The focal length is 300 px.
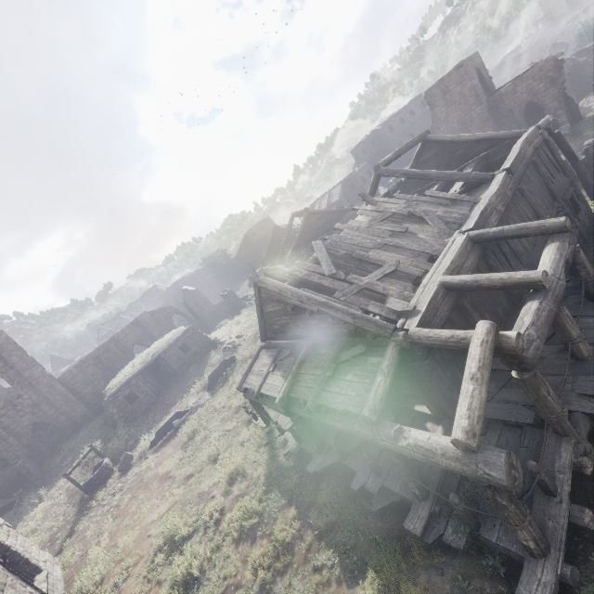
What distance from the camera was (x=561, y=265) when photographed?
290 inches

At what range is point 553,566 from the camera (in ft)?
16.8

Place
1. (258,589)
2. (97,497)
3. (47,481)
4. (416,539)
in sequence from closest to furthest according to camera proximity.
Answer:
(416,539), (258,589), (97,497), (47,481)

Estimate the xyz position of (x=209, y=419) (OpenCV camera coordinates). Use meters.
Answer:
(-5.45, 7.65, 18.47)

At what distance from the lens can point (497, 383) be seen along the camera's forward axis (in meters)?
8.42

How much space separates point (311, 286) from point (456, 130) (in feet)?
109

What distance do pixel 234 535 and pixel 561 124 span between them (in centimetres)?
3993

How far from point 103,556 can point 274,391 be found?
11.1 m

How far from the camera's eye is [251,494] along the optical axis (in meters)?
11.5

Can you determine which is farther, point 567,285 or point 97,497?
point 97,497

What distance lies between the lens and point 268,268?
32.6 meters

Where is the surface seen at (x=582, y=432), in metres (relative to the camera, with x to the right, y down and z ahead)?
(6.08, 2.88, 6.32)

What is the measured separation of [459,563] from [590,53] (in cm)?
6040

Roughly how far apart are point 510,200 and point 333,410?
10431 millimetres

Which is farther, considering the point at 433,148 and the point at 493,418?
the point at 433,148

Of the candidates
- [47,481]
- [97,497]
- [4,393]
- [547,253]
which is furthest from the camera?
[4,393]

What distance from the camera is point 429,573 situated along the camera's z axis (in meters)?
6.38

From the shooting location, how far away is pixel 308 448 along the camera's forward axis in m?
11.6

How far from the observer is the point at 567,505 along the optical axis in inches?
220

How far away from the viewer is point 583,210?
48.5 ft

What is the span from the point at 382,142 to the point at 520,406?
48.4 metres

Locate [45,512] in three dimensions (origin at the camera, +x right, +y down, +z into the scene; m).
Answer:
(-16.05, 13.75, 18.92)

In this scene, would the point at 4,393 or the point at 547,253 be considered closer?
the point at 547,253
